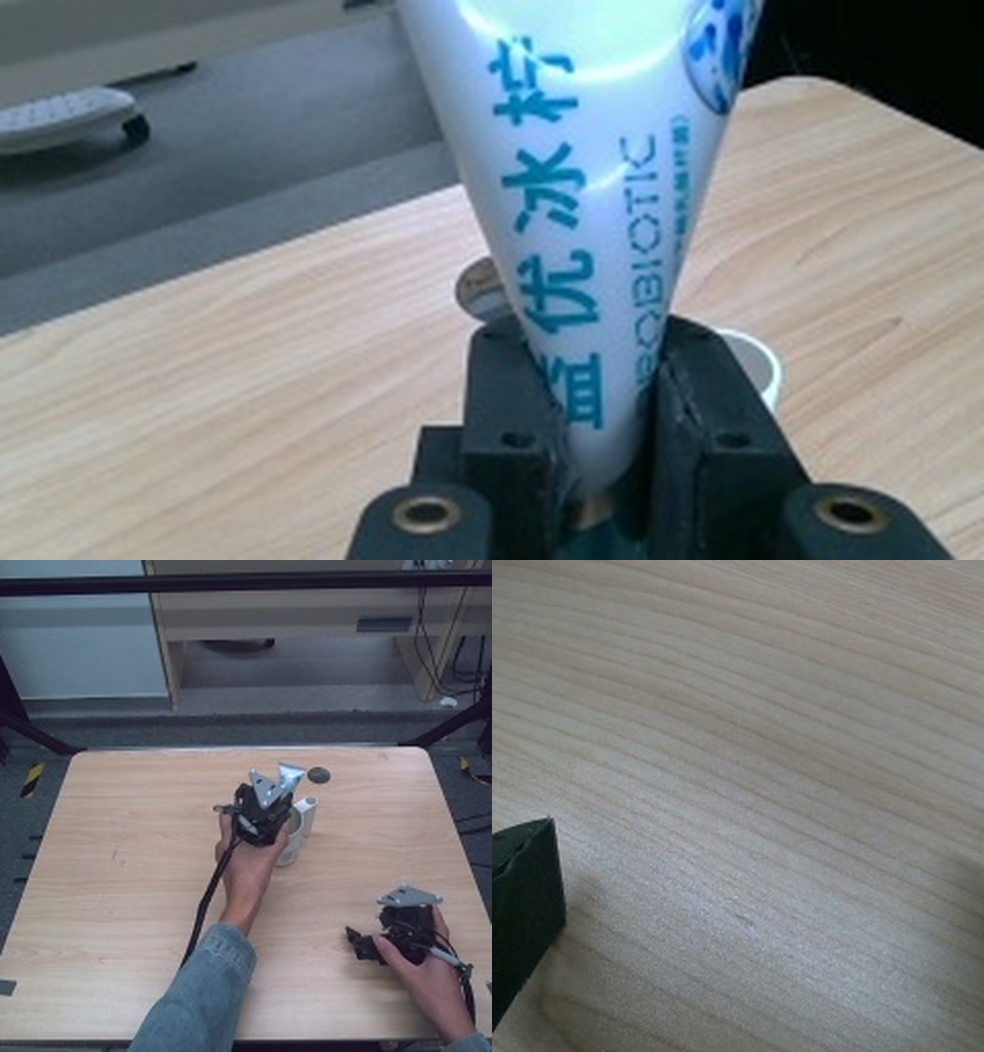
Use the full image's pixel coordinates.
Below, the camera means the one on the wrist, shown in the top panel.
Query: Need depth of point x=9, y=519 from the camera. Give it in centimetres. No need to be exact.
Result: The camera is 26 centimetres from point x=9, y=519.
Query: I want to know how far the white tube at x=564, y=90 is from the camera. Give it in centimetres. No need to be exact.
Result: That's 8 centimetres.
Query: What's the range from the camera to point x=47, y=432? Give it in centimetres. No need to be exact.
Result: It's about 29 centimetres away.
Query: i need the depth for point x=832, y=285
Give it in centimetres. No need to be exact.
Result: About 33 centimetres.
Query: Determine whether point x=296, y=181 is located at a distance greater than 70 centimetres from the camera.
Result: Yes.
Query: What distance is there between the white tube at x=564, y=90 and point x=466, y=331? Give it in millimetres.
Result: Estimated: 248 millimetres.
